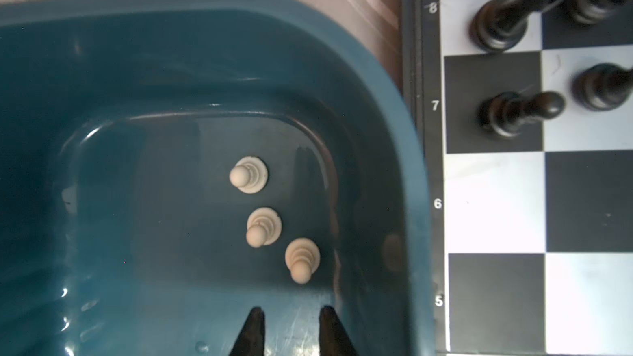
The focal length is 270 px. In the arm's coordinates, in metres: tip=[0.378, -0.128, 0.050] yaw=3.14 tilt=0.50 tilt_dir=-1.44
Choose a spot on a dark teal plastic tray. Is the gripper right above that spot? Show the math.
Dark teal plastic tray: pixel (92, 107)
Going straight down, the gripper lands at: (295, 285)
Error right in the picture ~ -0.088 m
Error up in the picture ~ 0.077 m
Picture right, in the arm's axes = (cos(yaw), sin(yaw)) = (cos(3.14), sin(3.14)) = (-1.000, 0.002)
Picture up, in the arm's axes = (-sin(yaw), cos(yaw)) = (-0.002, -1.000)
Move = error right * picture right + error up * picture up = -0.088 * (-1.000, 0.002) + 0.077 * (-0.002, -1.000) = (0.088, -0.077) m
New position = tip + move = (0.378, -0.128) + (0.088, -0.077) = (0.466, -0.205) m
Distance to move = sqrt(0.088**2 + (-0.077)**2) = 0.117 m
Lined up (within 0.02 m)? 0.117 >= 0.02, so no
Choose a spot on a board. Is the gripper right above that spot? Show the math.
Board: pixel (563, 207)
Going straight down, the gripper lands at: (295, 285)
Error right in the picture ~ 0.102 m
Error up in the picture ~ 0.036 m
Picture right, in the arm's axes = (cos(yaw), sin(yaw)) = (cos(3.14), sin(3.14)) = (-1.000, 0.002)
Picture up, in the arm's axes = (-sin(yaw), cos(yaw)) = (-0.002, -1.000)
Move = error right * picture right + error up * picture up = 0.102 * (-1.000, 0.002) + 0.036 * (-0.002, -1.000) = (-0.102, -0.036) m
New position = tip + move = (0.378, -0.128) + (-0.102, -0.036) = (0.276, -0.164) m
Distance to move = sqrt((-0.102)**2 + (-0.036)**2) = 0.108 m
Lined up (within 0.02 m)? 0.108 >= 0.02, so no
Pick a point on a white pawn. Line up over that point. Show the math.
White pawn: pixel (303, 255)
Going straight down, the gripper lands at: (295, 285)
Error right in the picture ~ 0.004 m
Error up in the picture ~ 0.015 m
Picture right, in the arm's axes = (cos(yaw), sin(yaw)) = (cos(3.14), sin(3.14)) = (-1.000, 0.002)
Picture up, in the arm's axes = (-sin(yaw), cos(yaw)) = (-0.002, -1.000)
Move = error right * picture right + error up * picture up = 0.004 * (-1.000, 0.002) + 0.015 * (-0.002, -1.000) = (-0.004, -0.015) m
New position = tip + move = (0.378, -0.128) + (-0.004, -0.015) = (0.374, -0.143) m
Distance to move = sqrt((-0.004)**2 + (-0.015)**2) = 0.016 m
Lined up before moving (within 0.02 m)? 0.016 < 0.02, so yes
